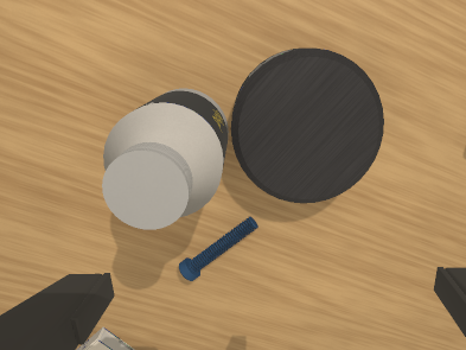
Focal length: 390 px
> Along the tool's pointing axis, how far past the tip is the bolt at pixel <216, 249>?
About 6.2 in along the axis.
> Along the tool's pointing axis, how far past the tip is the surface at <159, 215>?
About 2.3 in along the axis.
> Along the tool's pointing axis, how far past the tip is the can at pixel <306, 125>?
About 5.4 in along the axis.
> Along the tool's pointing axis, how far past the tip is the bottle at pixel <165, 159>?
About 2.3 in along the axis.
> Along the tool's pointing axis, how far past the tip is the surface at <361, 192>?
About 6.9 in along the axis.
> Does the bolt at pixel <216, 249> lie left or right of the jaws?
Left, that's it.
